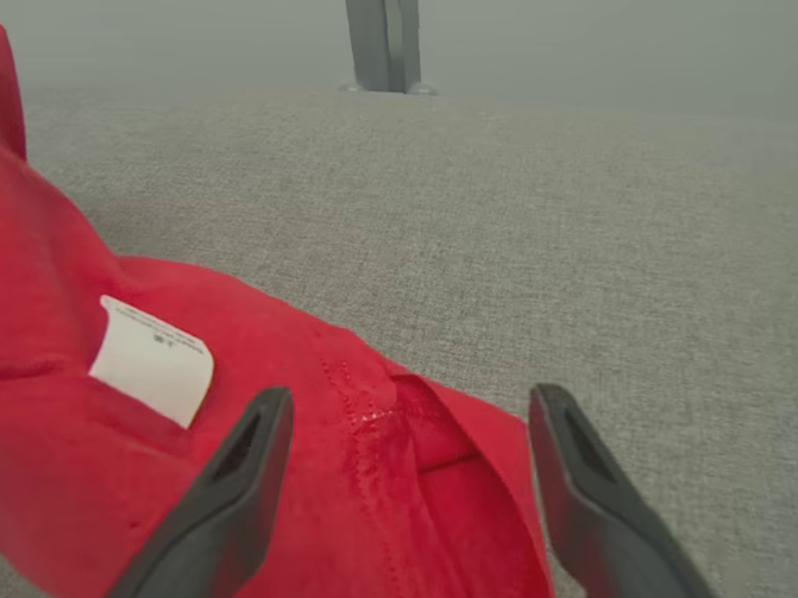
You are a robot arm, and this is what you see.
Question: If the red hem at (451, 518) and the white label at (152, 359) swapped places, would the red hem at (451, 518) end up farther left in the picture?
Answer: yes

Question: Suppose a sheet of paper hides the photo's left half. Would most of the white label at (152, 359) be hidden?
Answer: yes

